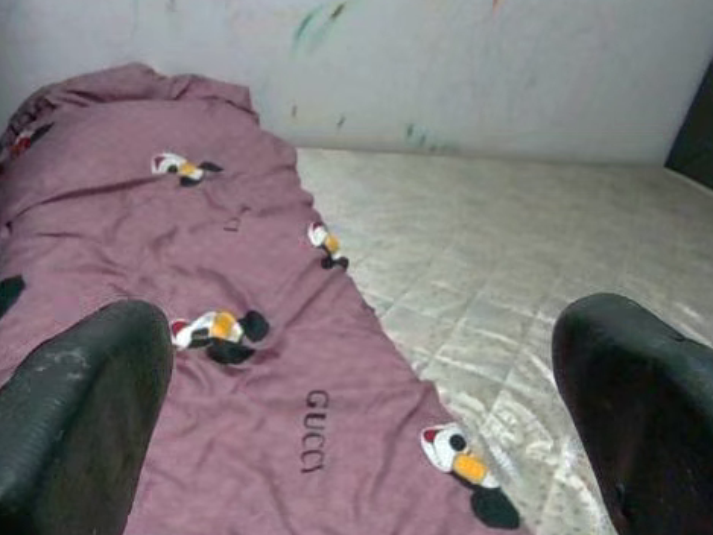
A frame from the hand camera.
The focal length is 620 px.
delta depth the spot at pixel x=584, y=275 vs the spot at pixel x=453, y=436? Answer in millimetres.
475mm

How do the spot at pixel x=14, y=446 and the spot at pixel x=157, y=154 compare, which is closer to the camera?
The spot at pixel x=14, y=446

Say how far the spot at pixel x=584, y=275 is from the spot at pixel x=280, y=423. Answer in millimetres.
719mm

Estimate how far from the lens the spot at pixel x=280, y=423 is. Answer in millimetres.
624mm

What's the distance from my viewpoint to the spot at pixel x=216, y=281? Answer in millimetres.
830mm

